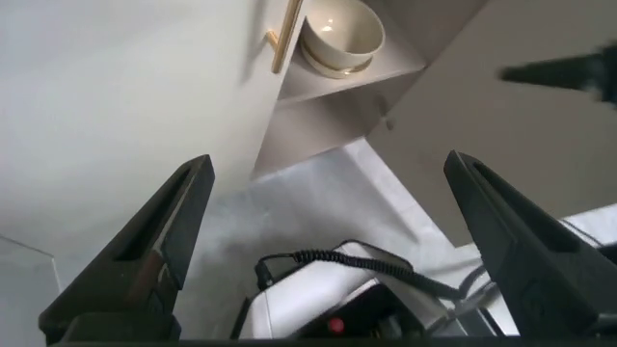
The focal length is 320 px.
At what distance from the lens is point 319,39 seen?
0.516 m

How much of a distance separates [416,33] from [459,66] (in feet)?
0.383

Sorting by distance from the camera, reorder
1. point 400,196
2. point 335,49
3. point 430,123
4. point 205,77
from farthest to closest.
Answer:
1. point 400,196
2. point 430,123
3. point 335,49
4. point 205,77

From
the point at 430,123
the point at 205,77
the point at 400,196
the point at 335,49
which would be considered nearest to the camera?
the point at 205,77

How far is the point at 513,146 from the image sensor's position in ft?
1.989

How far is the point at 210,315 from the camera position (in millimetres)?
724

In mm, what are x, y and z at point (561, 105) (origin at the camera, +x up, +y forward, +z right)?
(120, 511, 415)

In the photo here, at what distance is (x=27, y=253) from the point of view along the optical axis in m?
0.513

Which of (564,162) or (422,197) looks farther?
(422,197)

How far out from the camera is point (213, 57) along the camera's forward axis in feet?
1.018

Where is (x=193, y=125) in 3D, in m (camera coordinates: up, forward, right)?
(0.068, 0.406, -0.149)

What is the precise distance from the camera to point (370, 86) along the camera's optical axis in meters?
0.838

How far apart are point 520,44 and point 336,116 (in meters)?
0.478

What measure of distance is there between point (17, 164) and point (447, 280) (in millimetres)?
993

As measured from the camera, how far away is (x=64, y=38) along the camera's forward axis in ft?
0.718

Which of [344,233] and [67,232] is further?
[344,233]

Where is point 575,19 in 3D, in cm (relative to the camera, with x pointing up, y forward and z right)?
(22.9, 44.9, 38.4)

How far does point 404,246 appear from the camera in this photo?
3.084 ft

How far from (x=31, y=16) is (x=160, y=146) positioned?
22.2 centimetres

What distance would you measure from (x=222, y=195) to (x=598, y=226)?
1324 millimetres

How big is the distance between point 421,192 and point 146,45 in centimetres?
75.6

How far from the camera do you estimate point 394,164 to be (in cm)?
88.3
